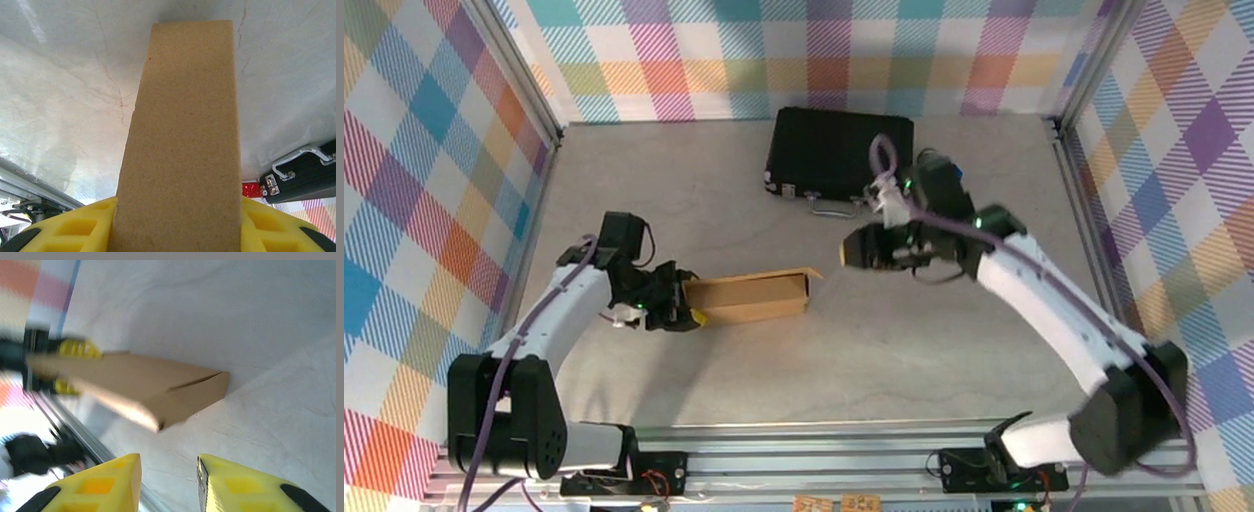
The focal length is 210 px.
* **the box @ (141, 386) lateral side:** Left.
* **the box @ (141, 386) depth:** 20 centimetres.
